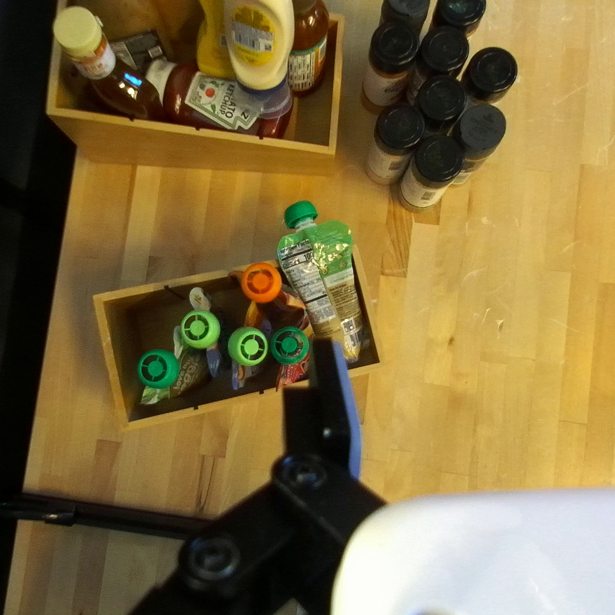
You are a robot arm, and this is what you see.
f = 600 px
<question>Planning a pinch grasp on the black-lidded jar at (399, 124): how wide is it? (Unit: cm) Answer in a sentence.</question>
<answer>For the black-lidded jar at (399, 124), the width is 3.9 cm.</answer>
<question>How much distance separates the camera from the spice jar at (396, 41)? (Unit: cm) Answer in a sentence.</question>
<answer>In camera coordinates, the spice jar at (396, 41) has a depth of 55.5 cm.</answer>
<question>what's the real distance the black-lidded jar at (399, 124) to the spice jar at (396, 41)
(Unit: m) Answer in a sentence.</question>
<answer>The segment joining the black-lidded jar at (399, 124) and the spice jar at (396, 41) has a length of 0.080 m.</answer>
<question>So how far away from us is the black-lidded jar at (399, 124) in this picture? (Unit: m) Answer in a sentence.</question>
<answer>The range from the camera to the black-lidded jar at (399, 124) is 0.547 m.</answer>
